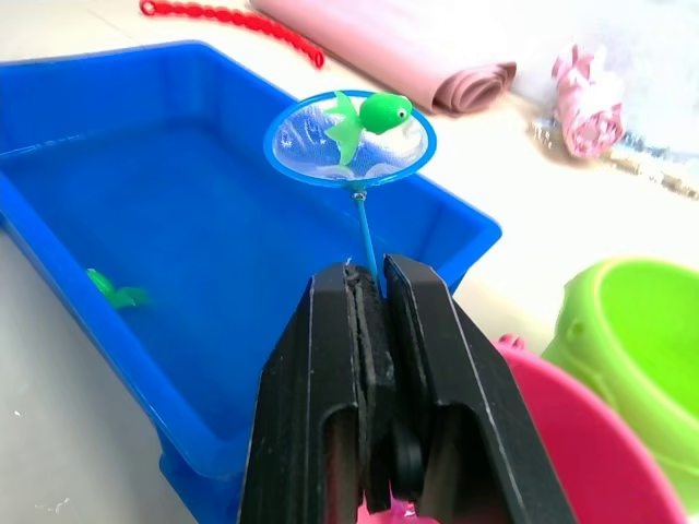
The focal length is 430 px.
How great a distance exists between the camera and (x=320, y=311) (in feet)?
0.224

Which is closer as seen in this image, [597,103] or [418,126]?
[418,126]

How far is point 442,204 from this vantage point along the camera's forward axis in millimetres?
256

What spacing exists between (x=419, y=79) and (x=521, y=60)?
197 millimetres

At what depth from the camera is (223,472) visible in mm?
124

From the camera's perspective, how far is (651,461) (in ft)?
0.468

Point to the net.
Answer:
(350, 137)

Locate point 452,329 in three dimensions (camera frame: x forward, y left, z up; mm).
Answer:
(65, -16, -11)

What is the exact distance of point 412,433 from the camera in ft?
0.202

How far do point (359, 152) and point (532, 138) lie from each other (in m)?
0.471

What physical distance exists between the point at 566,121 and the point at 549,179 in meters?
0.082

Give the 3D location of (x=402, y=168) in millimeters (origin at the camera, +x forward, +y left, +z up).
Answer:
(170, -21, 36)

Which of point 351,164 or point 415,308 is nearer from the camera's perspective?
point 415,308

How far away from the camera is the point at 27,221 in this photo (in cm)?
18.3

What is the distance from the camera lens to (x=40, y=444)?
19.3cm

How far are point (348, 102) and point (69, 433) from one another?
202mm

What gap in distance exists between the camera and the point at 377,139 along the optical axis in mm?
183

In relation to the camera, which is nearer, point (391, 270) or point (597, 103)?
point (391, 270)
